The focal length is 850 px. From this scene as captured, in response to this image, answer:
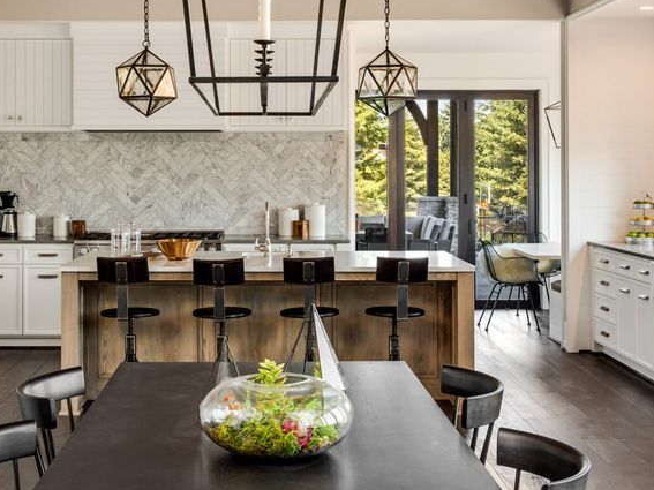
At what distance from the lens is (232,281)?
194 inches

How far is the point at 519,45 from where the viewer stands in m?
8.46

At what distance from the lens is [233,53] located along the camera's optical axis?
7.10 meters

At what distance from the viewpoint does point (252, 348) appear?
5.48 meters

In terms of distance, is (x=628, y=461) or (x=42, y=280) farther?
(x=42, y=280)

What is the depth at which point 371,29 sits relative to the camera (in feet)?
23.6

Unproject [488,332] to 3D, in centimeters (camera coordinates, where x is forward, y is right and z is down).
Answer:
(784, 143, 77)

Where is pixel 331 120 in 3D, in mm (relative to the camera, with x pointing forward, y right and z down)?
(7081, 27, -1044)

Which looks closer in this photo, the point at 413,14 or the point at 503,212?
the point at 413,14

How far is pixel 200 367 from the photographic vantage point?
3192 millimetres

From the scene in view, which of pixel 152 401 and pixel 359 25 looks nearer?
pixel 152 401

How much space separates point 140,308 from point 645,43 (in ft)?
14.9

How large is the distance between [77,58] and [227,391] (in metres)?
5.43

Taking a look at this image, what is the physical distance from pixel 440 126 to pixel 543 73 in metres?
1.18

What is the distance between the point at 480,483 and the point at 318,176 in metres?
5.66

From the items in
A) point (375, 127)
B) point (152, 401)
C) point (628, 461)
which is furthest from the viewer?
point (375, 127)

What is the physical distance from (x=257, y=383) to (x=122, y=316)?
9.77ft

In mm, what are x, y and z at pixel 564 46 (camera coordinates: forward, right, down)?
(6866, 1880, -1591)

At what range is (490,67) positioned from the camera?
8869mm

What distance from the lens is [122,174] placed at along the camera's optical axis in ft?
24.2

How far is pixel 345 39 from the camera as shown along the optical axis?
7059 millimetres

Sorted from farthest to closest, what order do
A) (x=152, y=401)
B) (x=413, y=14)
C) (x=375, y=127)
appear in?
1. (x=375, y=127)
2. (x=413, y=14)
3. (x=152, y=401)

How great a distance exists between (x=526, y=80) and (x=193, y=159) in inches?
145
